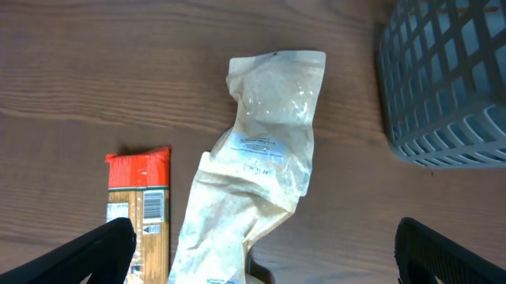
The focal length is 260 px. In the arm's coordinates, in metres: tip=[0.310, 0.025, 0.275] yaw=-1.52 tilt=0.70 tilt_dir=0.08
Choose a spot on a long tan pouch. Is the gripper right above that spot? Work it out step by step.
Long tan pouch: pixel (269, 150)
Going straight down, the gripper lands at: (259, 214)
Error right in the picture ~ 0.012 m
Error up in the picture ~ 0.081 m
Picture right, in the arm's axes = (cos(yaw), sin(yaw)) = (cos(-1.52), sin(-1.52)) = (0.051, -0.999)
Picture up, in the arm's axes = (-sin(yaw), cos(yaw)) = (0.999, 0.051)
Move = error right * picture right + error up * picture up = 0.012 * (0.051, -0.999) + 0.081 * (0.999, 0.051) = (0.082, -0.008) m
New position = tip + move = (0.310, 0.025) + (0.082, -0.008) = (0.392, 0.017) m
Length of the move = sqrt(0.082**2 + (-0.008)**2) = 0.082 m
Lined up (within 0.02 m)? 0.082 >= 0.02, so no
